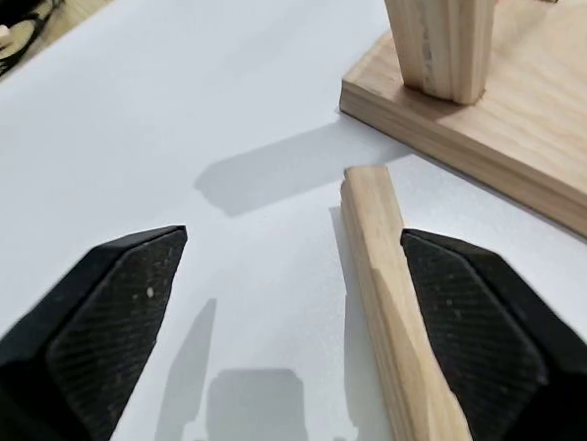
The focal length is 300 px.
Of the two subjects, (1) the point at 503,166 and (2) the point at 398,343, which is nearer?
(2) the point at 398,343

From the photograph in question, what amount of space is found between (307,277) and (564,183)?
123 mm

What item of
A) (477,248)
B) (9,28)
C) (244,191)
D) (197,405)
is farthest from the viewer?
(9,28)

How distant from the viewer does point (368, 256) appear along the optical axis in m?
0.129

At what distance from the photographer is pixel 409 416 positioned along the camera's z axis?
0.102 metres

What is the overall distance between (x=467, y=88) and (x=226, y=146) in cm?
13.8

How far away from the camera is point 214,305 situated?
160 mm

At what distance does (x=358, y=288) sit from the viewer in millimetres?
150

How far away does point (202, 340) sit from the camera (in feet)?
0.506

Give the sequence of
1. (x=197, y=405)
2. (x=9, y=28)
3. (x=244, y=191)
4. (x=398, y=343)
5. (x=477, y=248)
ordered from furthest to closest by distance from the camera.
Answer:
(x=9, y=28) > (x=244, y=191) > (x=197, y=405) > (x=398, y=343) > (x=477, y=248)

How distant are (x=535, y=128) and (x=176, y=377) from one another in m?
0.212

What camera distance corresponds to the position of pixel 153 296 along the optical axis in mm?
78

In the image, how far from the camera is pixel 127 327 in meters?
0.066

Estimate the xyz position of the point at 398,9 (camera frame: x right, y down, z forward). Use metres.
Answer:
(0.042, -0.085, 0.121)

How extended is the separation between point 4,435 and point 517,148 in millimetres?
186

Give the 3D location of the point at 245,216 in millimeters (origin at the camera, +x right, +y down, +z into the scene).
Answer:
(-29, -3, 177)

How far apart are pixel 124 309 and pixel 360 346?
0.109m

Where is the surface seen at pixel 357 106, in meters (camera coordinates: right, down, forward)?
(0.038, -0.068, 0.180)

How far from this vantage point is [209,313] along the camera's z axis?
6.25 inches

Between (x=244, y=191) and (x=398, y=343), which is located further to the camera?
(x=244, y=191)

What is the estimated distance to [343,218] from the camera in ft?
0.531

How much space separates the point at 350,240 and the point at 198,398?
108mm

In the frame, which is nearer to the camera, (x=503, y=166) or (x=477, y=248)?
(x=477, y=248)
